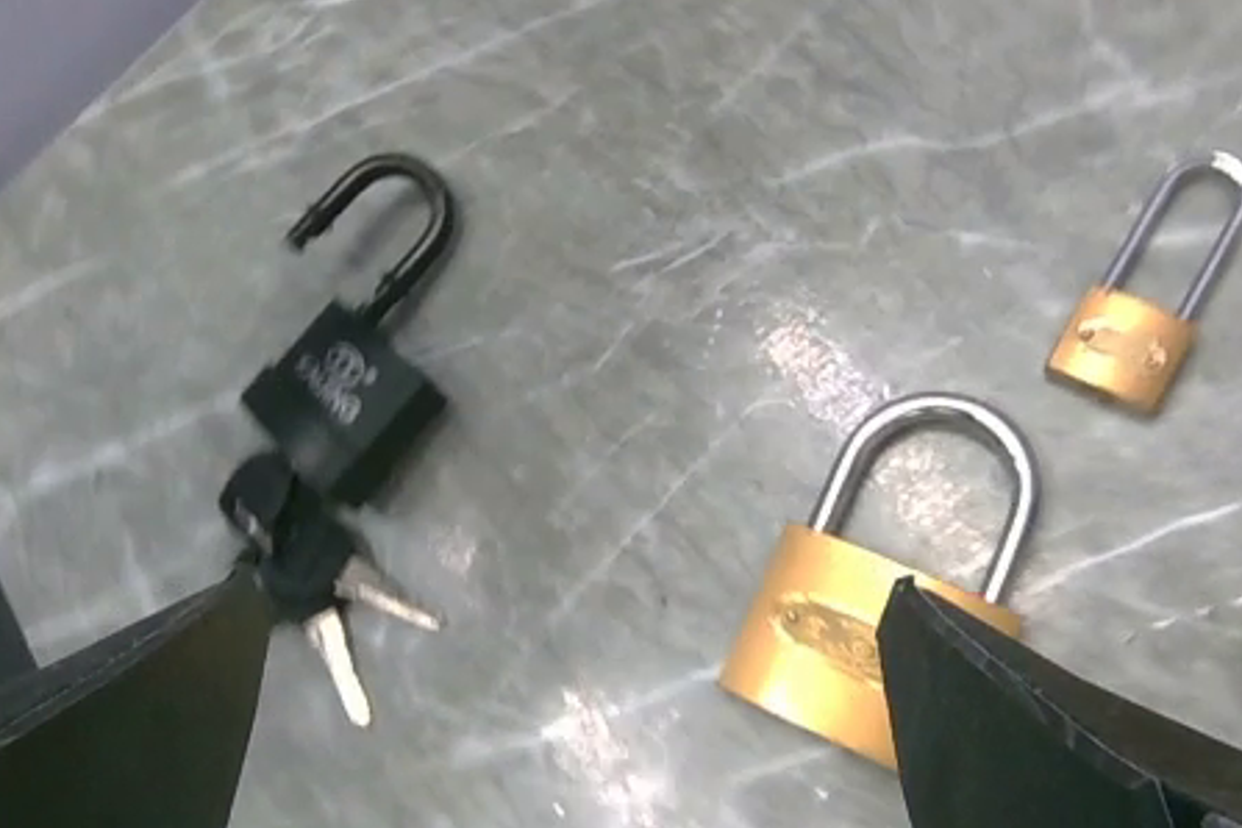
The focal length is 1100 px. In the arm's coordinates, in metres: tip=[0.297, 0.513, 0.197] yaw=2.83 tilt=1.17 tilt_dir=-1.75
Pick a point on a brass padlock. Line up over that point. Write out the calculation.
Brass padlock: at (804, 662)
Going straight down, the gripper lands at: (767, 696)
Error right in the picture ≈ 0.010 m
Error up in the picture ≈ 0.008 m
Picture right, in the arm's axes = (cos(yaw), sin(yaw)) = (cos(2.83), sin(2.83)) = (-0.952, 0.307)
Picture up, in the arm's axes = (-sin(yaw), cos(yaw)) = (-0.307, -0.952)
Move = error right × picture right + error up × picture up = 0.010 × (-0.952, 0.307) + 0.008 × (-0.307, -0.952) = (-0.012, -0.005) m
Goal = tip + move = (0.297, 0.513) + (-0.012, -0.005) = (0.285, 0.508) m
Distance to move = √((-0.012)² + (-0.005)²) = 0.013 m
Lined up before moving (within 0.02 m)? 0.013 < 0.02, so yes
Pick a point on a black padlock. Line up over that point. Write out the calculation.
Black padlock: at (343, 404)
Going straight down, the gripper lands at: (767, 696)
Error right in the picture ≈ -0.128 m
Error up in the picture ≈ 0.090 m
Picture right, in the arm's axes = (cos(yaw), sin(yaw)) = (cos(2.83), sin(2.83)) = (-0.952, 0.307)
Picture up, in the arm's axes = (-sin(yaw), cos(yaw)) = (-0.307, -0.952)
Move = error right × picture right + error up × picture up = -0.128 × (-0.952, 0.307) + 0.090 × (-0.307, -0.952) = (0.094, -0.125) m
Goal = tip + move = (0.297, 0.513) + (0.094, -0.125) = (0.391, 0.388) m
Distance to move = √(0.094² + (-0.125)²) = 0.156 m
Lined up before moving (within 0.02 m)? 0.156 ≥ 0.02, so no
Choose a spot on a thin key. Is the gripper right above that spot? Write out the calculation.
Thin key: at (323, 632)
Going straight down, the gripper lands at: (767, 696)
Error right in the picture ≈ -0.146 m
Error up in the picture ≈ 0.024 m
Picture right, in the arm's axes = (cos(yaw), sin(yaw)) = (cos(2.83), sin(2.83)) = (-0.952, 0.307)
Picture up, in the arm's axes = (-sin(yaw), cos(yaw)) = (-0.307, -0.952)
Move = error right × picture right + error up × picture up = -0.146 × (-0.952, 0.307) + 0.024 × (-0.307, -0.952) = (0.132, -0.068) m
Goal = tip + move = (0.297, 0.513) + (0.132, -0.068) = (0.429, 0.445) m
Distance to move = √(0.132² + (-0.068)²) = 0.148 m
Lined up (within 0.02 m)? 0.148 ≥ 0.02, so no
